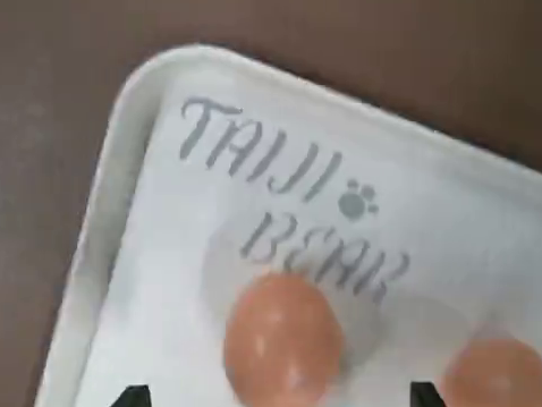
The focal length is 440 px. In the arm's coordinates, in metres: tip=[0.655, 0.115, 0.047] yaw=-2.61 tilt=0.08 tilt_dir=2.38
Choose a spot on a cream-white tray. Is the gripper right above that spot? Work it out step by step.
Cream-white tray: at (160, 128)
Going straight down, the gripper lands at: (284, 385)
Gap right in the image ≈ -0.047 m
Gap up in the image ≈ 0.090 m
Image right, in the arm's axes = (cos(yaw), sin(yaw)) = (cos(-2.61), sin(-2.61)) = (-0.862, -0.507)
Image up, in the arm's axes = (-sin(yaw), cos(yaw)) = (0.507, -0.862)
Move = gap right · image right + gap up · image up = -0.047 · (-0.862, -0.507) + 0.090 · (0.507, -0.862) = (0.086, -0.054) m
Goal = tip + move = (0.655, 0.115) + (0.086, -0.054) = (0.741, 0.061) m
Distance to move = √(0.086² + (-0.054)²) = 0.102 m
Lined up (within 0.02 m)? 0.102 ≥ 0.02, so no
